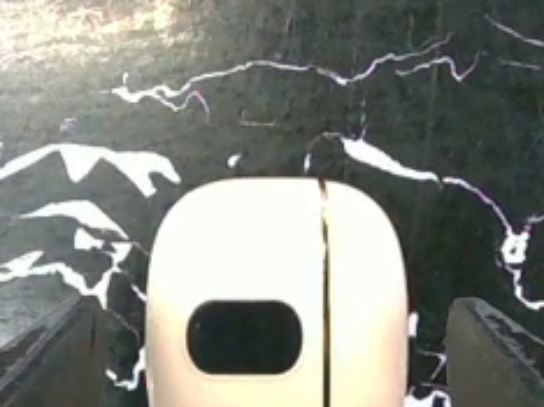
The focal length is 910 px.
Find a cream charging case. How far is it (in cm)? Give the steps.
Pixel: (277, 298)
Opposite edges: (147, 334), (405, 334)
Apparent size = 405 - 147 = 258 px
Real size ≈ 4.4 cm
Depth = focal length · real size / apparent size = 910 · 4.4 / 258 = 15.5 cm
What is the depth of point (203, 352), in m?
0.149
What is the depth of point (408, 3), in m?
0.179
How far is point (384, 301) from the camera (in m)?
0.154
